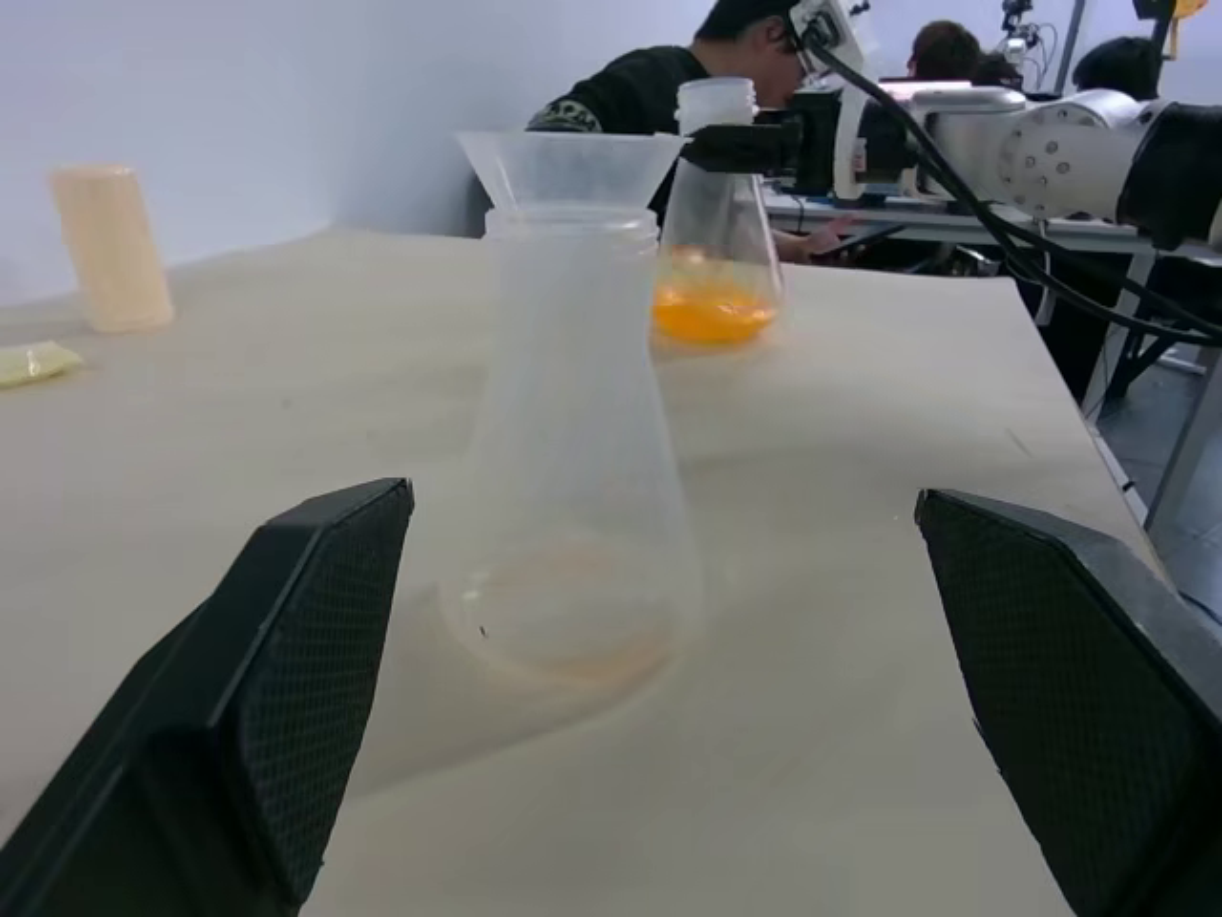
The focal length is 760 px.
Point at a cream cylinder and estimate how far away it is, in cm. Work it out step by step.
Location: (107, 237)
Edges: (88, 166), (135, 330)
Span in the image = sqrt((135 - 88)^2 + (330 - 166)^2) = 171 px
Actual span: about 10.1 cm
Depth = focal length * actual span / span in the image = 760 * 10.1 / 171 = 44.9 cm
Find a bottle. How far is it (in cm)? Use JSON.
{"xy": [718, 295], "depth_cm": 43.8}
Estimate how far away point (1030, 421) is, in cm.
38.8
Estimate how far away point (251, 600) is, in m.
0.066
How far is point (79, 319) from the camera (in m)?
0.515
